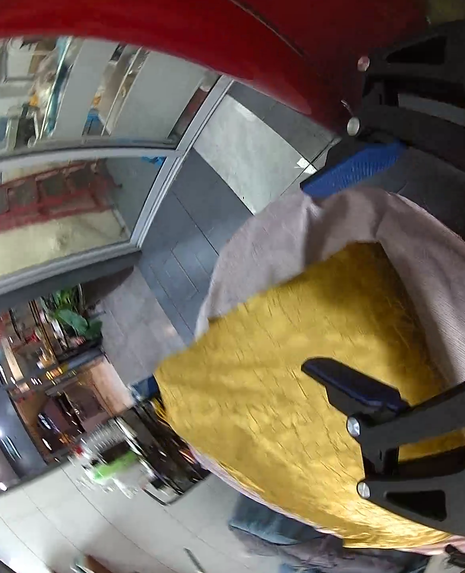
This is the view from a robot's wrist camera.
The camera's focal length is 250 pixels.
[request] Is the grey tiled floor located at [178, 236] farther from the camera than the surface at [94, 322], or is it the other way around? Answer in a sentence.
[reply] The surface at [94, 322] is further.
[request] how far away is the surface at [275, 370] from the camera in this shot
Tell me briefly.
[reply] Estimated at 0.16 metres.
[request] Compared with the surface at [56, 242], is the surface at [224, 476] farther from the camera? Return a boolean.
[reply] false
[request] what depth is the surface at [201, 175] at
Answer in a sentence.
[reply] The depth is 1.13 metres.
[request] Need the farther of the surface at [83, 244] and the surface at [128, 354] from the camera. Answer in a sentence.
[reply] The surface at [128, 354] is the farther one.
